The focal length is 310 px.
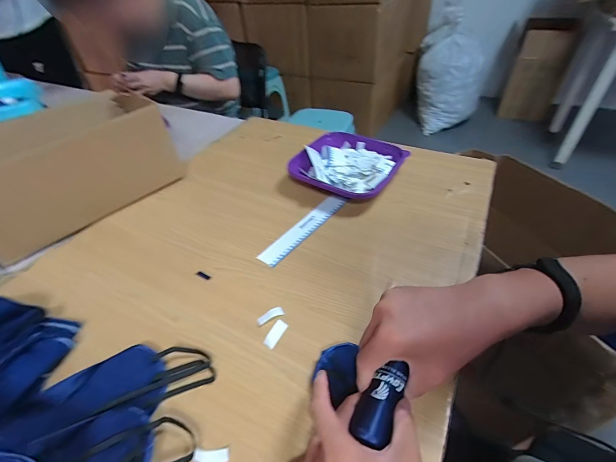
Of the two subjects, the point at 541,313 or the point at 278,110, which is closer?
the point at 541,313

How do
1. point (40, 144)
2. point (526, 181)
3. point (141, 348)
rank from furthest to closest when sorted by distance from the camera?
point (526, 181)
point (40, 144)
point (141, 348)

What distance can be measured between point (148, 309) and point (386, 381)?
0.310 meters

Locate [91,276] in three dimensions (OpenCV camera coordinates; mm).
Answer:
(-316, 66, 452)

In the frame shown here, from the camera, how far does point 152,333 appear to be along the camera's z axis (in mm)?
383

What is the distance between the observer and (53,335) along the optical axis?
1.191 feet

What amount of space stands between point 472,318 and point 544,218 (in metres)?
0.999

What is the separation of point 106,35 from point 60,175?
94.5cm

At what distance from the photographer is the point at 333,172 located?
55.5cm

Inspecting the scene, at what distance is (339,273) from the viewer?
0.440 meters

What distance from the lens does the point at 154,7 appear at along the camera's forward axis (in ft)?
3.204

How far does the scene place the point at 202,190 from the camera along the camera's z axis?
1.971ft

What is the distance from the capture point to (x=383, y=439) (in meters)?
0.256

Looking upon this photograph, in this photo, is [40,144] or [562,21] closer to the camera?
[40,144]

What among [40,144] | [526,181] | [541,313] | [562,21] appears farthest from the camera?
[562,21]

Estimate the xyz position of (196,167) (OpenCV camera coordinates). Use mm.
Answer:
(-232, -132, 647)

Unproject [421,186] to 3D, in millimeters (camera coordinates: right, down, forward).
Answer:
(212, -83, 575)

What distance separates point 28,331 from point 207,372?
0.212 m

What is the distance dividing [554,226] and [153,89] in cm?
139.7

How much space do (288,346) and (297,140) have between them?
49.1 cm

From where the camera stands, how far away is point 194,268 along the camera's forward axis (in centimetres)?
45.7

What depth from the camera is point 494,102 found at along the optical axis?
2.291m

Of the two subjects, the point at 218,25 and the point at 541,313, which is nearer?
the point at 541,313
